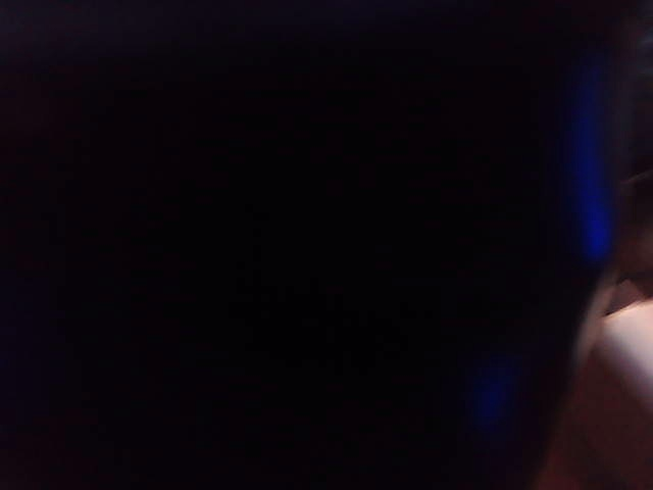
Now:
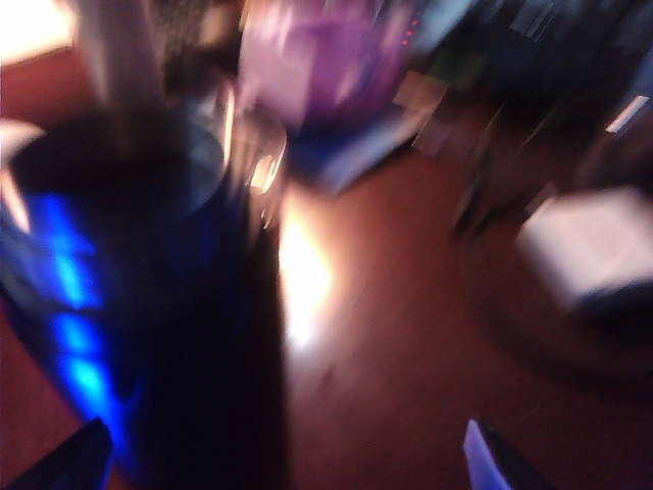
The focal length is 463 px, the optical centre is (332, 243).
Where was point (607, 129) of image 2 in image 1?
out of view
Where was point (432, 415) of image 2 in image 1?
out of view
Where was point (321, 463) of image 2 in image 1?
out of view
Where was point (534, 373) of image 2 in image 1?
out of view
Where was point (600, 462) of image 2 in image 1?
out of view
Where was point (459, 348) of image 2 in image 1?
out of view
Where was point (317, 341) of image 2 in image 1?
out of view
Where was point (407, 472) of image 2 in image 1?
out of view
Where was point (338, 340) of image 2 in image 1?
out of view
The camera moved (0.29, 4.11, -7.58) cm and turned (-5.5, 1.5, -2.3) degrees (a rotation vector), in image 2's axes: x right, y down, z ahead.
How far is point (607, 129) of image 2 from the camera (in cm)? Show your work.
Match in image 1: out of view, so can't triangulate
Depth ≈ 37.7 cm
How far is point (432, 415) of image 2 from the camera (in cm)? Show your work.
Match in image 1: out of view, so can't triangulate
Depth ≈ 26.6 cm
